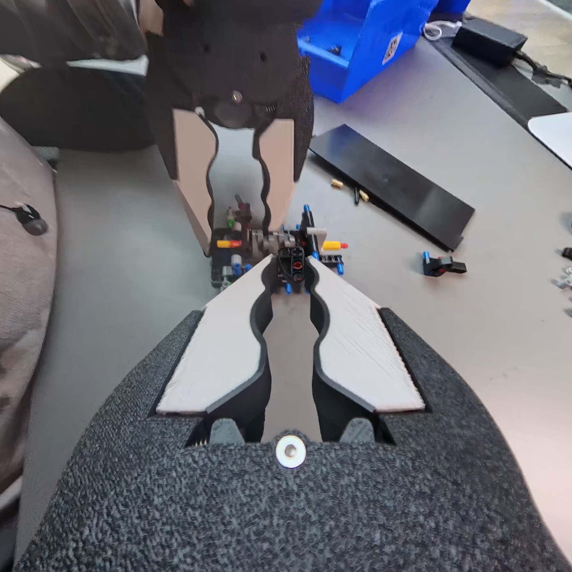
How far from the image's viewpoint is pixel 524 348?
0.21m

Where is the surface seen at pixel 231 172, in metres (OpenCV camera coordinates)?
(-0.057, -0.121, 0.276)

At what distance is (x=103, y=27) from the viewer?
204 millimetres

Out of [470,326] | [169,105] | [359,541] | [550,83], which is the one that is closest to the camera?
[359,541]

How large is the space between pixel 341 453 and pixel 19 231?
0.803 feet

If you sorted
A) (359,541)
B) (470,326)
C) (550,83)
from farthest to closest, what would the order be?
(550,83), (470,326), (359,541)

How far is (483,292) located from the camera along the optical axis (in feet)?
0.75

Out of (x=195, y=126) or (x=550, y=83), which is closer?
(x=195, y=126)

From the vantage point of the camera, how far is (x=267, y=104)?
0.16m

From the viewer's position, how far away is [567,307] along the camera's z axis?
22.6 centimetres

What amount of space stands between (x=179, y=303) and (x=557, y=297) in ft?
1.09

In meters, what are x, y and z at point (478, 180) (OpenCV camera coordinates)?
(0.227, -0.124, 0.296)

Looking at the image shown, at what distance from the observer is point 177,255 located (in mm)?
226

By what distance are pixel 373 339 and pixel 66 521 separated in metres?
0.08

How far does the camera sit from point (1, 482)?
16.1cm

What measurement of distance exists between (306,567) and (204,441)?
0.03 m

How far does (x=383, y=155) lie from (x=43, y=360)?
36.1cm

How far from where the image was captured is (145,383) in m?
0.07

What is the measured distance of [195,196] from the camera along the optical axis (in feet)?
0.59

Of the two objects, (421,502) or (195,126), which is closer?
(421,502)

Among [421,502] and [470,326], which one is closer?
[421,502]

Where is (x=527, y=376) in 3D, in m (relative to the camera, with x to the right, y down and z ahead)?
(0.188, 0.070, 0.196)

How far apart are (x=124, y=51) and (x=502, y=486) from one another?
13.92 inches
